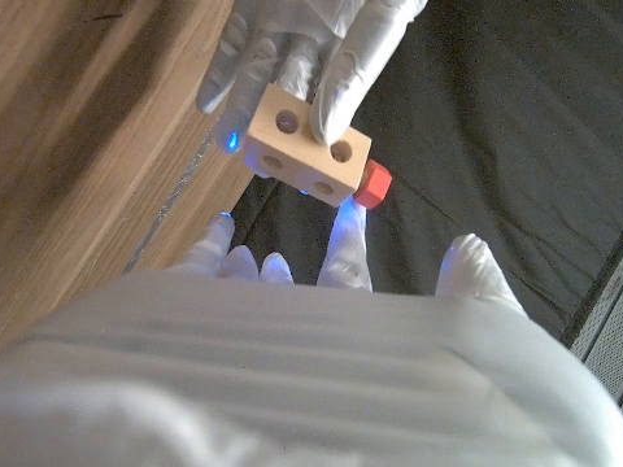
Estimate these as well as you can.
How far does the camera sit from the block near (308, 140)? I need it in centimeters. -> About 15.7 cm
Of the surface at (0, 153) and the surface at (205, 183), which lies nearer to the camera? -> The surface at (0, 153)
how far behind the screw near (375, 184), depth-wise, is the surface at (583, 109)? I need it in centimeters. -> About 53.6 cm
Tell me the distance from the viewpoint to the surface at (146, 191). I need it in centimeters. -> About 32.3 cm
From the camera, how far is the surface at (493, 60)? I need it in centimeters. -> About 70.5 cm
